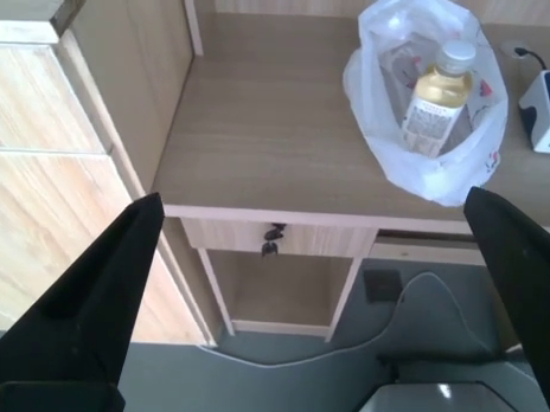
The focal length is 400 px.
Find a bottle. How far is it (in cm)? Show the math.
Position in the image: (446, 83)
Edges: (416, 85), (462, 108)
Size in the image = sqrt((462 - 416)**2 + (108 - 85)**2) = 51 px
Real size ~ 5.8 cm
Distance from the camera = focal length * real size / size in the image = 400 * 5.8 / 51 = 45.5 cm
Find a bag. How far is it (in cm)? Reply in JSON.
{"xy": [407, 25], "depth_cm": 62.4}
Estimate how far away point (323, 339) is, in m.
1.127
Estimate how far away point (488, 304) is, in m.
1.175
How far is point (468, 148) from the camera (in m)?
0.412
